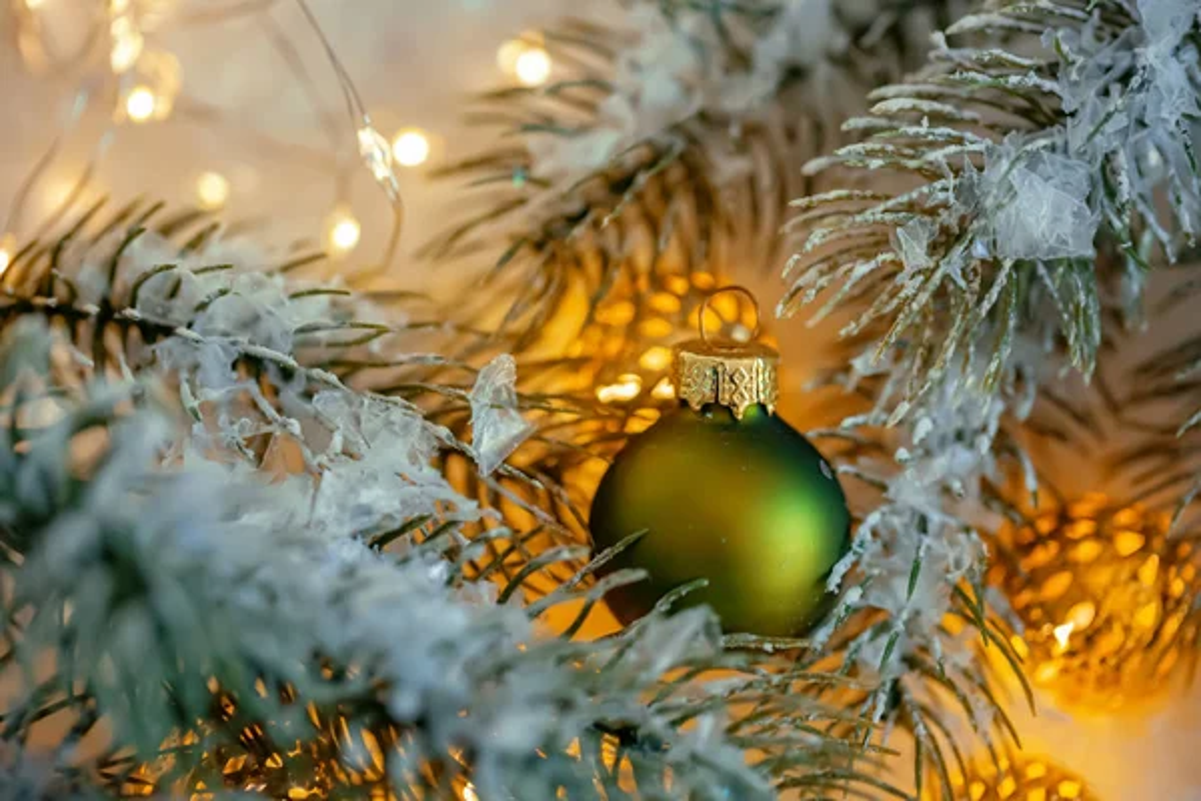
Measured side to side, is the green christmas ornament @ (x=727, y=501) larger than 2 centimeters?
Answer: yep
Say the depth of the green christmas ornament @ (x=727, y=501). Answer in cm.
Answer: 24.0
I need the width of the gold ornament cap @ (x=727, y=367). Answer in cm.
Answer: 1.6
